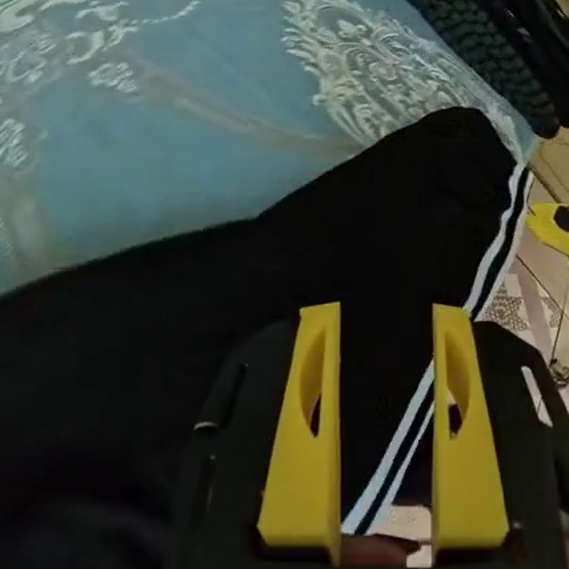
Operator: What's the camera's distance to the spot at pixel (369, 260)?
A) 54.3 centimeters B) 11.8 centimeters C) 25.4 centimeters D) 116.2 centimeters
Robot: C) 25.4 centimeters
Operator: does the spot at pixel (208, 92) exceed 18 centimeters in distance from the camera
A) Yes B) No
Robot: A) Yes
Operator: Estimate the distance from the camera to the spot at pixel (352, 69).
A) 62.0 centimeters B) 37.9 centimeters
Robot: B) 37.9 centimeters
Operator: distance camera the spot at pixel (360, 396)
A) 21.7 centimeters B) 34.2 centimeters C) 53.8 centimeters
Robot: A) 21.7 centimeters
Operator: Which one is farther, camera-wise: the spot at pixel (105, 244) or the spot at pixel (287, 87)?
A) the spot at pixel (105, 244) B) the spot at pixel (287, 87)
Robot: B) the spot at pixel (287, 87)
